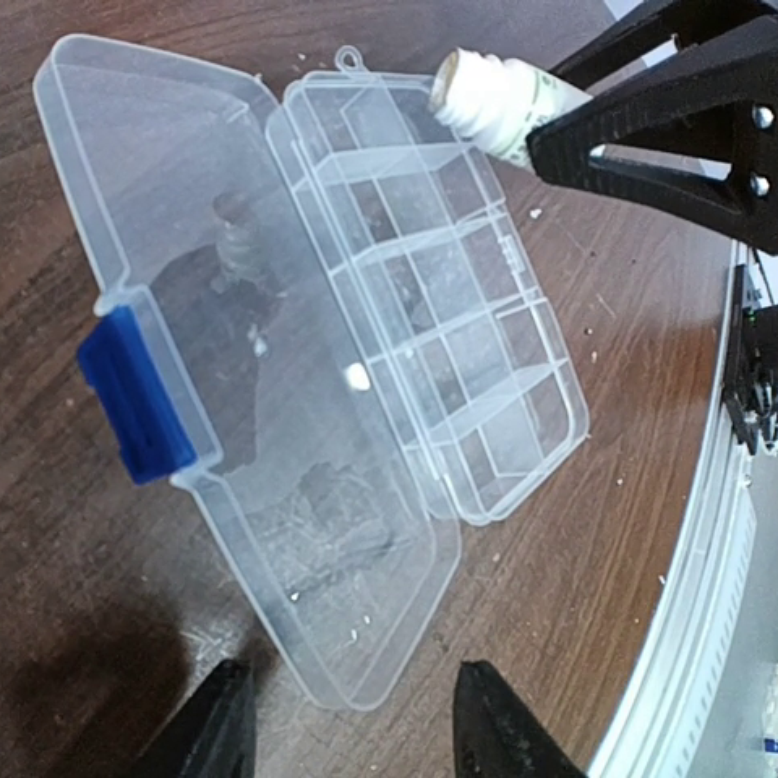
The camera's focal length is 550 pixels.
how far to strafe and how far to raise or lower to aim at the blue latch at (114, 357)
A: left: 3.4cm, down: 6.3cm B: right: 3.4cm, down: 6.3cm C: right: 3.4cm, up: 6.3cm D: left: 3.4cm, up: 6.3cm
D
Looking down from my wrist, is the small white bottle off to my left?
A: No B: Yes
A
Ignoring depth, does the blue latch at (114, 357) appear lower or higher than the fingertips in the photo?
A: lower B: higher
B
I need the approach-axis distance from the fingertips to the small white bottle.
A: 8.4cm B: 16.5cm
A
